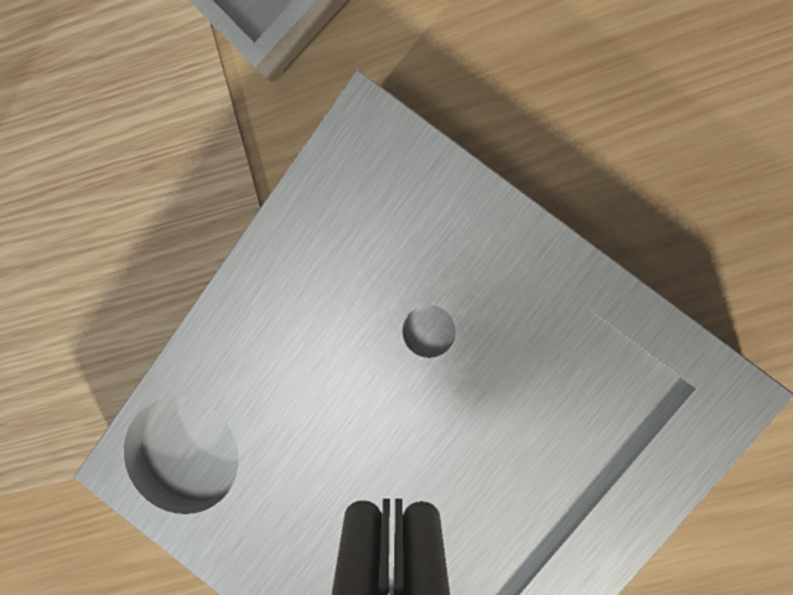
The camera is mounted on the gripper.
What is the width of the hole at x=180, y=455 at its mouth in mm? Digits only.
42
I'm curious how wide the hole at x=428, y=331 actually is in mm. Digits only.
17
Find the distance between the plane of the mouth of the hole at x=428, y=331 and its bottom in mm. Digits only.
10
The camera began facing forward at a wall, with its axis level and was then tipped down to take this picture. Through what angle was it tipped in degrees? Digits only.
82
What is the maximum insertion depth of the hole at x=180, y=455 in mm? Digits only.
12
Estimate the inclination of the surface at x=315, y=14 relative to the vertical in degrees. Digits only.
0
